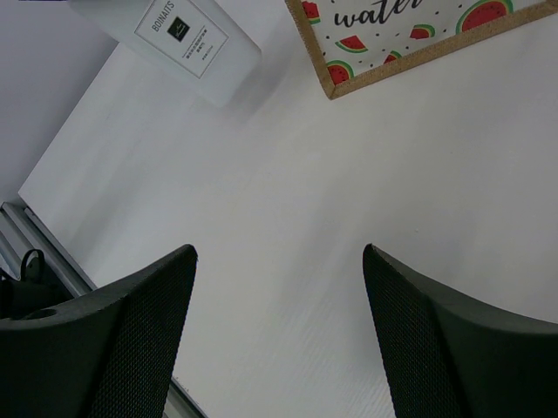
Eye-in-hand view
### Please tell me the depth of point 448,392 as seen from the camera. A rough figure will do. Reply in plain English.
Point 448,392 is at a depth of 0.08 m.

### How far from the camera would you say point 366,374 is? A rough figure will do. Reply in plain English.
Point 366,374 sits 0.28 m from the camera.

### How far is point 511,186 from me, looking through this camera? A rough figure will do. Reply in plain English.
Point 511,186 appears at a camera distance of 0.28 m.

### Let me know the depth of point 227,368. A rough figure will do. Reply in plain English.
The estimated depth of point 227,368 from the camera is 0.33 m.

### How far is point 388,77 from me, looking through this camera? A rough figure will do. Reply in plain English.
The distance from the camera to point 388,77 is 0.36 m.

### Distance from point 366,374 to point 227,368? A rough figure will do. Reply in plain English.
Taking depth into account, point 227,368 and point 366,374 are 0.14 m apart.

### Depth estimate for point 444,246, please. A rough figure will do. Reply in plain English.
The photo places point 444,246 at a depth of 0.28 m.

